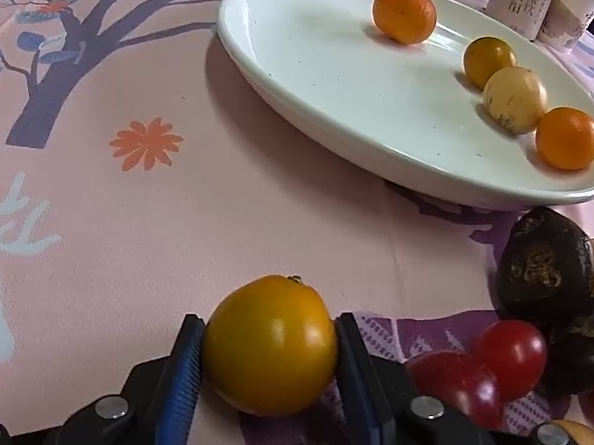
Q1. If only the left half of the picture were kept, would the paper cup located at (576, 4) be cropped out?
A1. yes

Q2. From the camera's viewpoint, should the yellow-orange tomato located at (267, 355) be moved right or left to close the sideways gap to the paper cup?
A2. right

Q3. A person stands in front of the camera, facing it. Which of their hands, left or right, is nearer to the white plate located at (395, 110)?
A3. left

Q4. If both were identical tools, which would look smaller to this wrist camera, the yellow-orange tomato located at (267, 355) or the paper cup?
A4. the paper cup

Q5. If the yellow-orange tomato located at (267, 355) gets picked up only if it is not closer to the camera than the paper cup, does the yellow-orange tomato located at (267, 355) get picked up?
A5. no

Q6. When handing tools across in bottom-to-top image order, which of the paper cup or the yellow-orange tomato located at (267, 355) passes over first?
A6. the yellow-orange tomato

